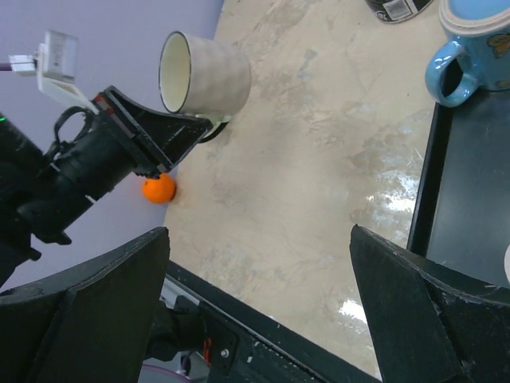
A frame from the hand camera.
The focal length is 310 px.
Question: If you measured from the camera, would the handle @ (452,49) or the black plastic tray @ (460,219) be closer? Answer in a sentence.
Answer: Looking at the handle @ (452,49) and the black plastic tray @ (460,219), the camera sits closer to the handle.

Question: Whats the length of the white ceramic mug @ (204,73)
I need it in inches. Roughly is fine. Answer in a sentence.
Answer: A ruler laid along the white ceramic mug @ (204,73) would read about 4 inches.

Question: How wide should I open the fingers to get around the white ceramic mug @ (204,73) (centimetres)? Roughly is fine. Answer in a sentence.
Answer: The real width of the white ceramic mug @ (204,73) is roughly 8 centimetres.

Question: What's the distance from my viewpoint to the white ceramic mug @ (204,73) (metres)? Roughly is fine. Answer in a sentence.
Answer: Relative to the camera, the white ceramic mug @ (204,73) sits at a depth of 0.33 metres.

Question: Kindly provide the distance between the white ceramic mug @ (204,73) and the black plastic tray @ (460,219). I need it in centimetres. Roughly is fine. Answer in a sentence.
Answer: The real-world distance between the white ceramic mug @ (204,73) and the black plastic tray @ (460,219) is approximately 32 centimetres.

